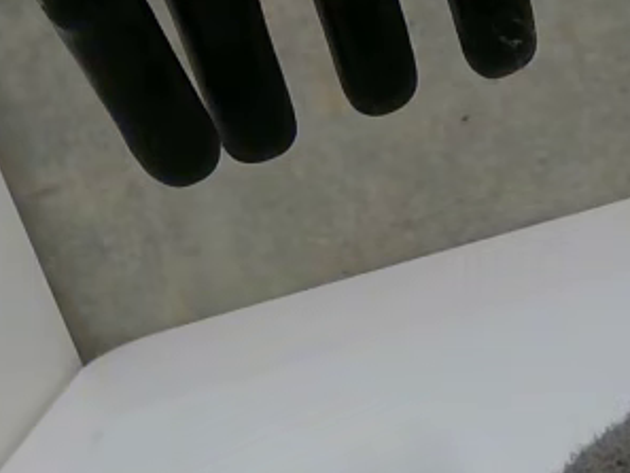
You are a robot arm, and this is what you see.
The spot at pixel (467, 83) or the spot at pixel (525, 374), which one's closer?
Answer: Pretty sure it's the spot at pixel (525, 374).
is the spot at pixel (83, 100) closer than 40 centimetres to the camera
Write 1 for yes and 0 for no.
Answer: 0
Looking at this photo, what's the depth of the spot at pixel (359, 117)?
Answer: Looks like 66.1 centimetres.
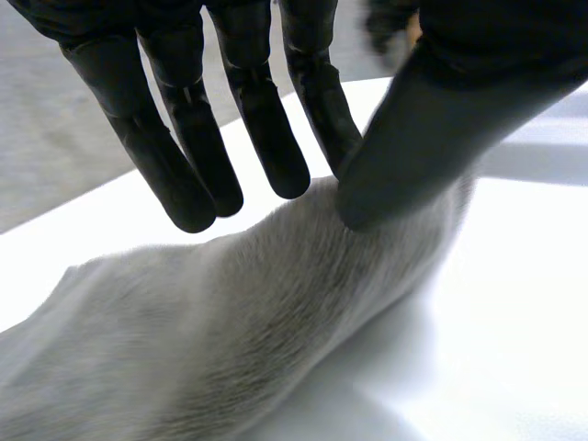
The spot at pixel (120, 218) or the spot at pixel (141, 189), which one's closer?
Answer: Pretty sure it's the spot at pixel (120, 218).
is the spot at pixel (28, 120) closer than 40 centimetres to the camera
Write 1 for yes and 0 for no.
Answer: 0
Looking at this photo, what's the depth of the spot at pixel (6, 142)?
Answer: Looks like 59.6 centimetres.
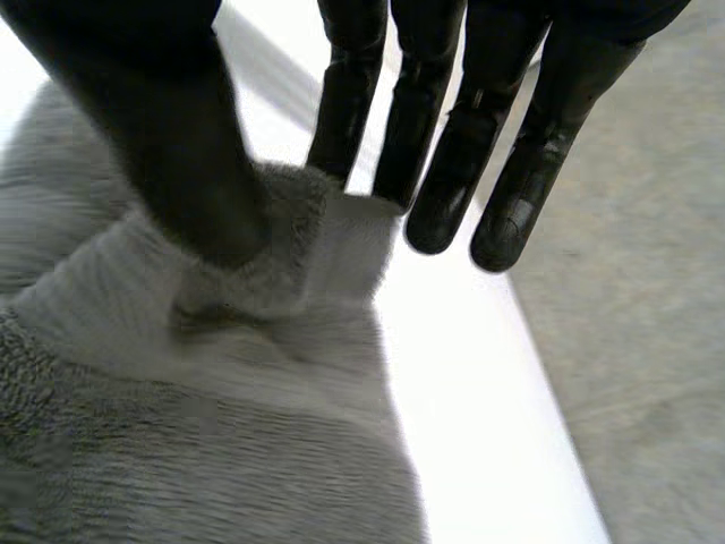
The spot at pixel (476, 527) or the spot at pixel (610, 273), which one's closer?
Answer: Pretty sure it's the spot at pixel (476, 527).
is the spot at pixel (684, 118) closer than 40 centimetres to the camera
Write 1 for yes and 0 for no.
Answer: 0
Looking at this photo, what's the depth of the spot at pixel (605, 500)?
Answer: Looks like 52.3 centimetres.
